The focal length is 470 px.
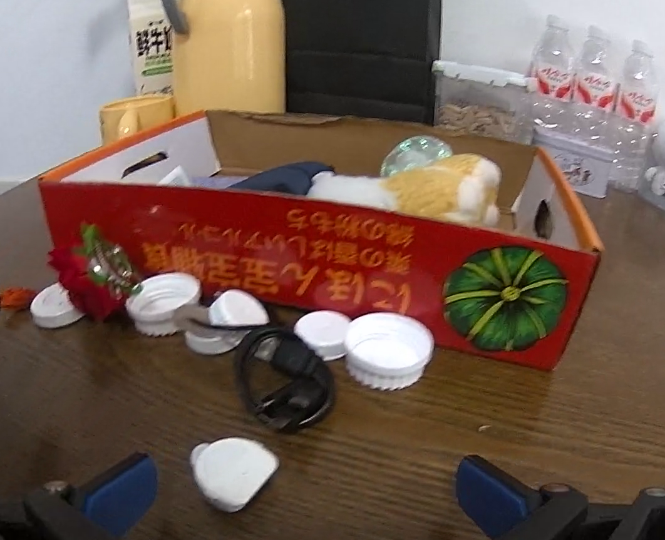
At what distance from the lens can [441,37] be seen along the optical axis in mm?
627

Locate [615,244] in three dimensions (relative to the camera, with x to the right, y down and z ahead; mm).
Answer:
(276, -35, 396)

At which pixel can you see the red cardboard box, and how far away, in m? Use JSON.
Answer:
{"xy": [309, 273], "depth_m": 0.237}

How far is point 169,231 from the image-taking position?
0.814ft

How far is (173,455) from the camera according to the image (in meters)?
0.170

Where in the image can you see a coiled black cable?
(287, 376)

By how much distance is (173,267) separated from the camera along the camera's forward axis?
262mm

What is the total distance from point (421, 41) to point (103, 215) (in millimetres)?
454

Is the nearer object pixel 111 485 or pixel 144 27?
pixel 111 485

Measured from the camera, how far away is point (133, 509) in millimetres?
100

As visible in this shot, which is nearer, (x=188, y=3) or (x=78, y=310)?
(x=78, y=310)

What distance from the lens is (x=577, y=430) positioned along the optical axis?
0.188 m

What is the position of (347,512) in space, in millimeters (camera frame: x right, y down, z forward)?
(6, 87, 152)

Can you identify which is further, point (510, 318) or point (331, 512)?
point (510, 318)

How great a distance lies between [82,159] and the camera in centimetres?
29.9

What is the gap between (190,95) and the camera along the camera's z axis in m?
0.516

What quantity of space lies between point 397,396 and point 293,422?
0.053 metres

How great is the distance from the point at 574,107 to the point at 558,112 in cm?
2.6

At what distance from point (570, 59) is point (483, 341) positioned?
0.532m
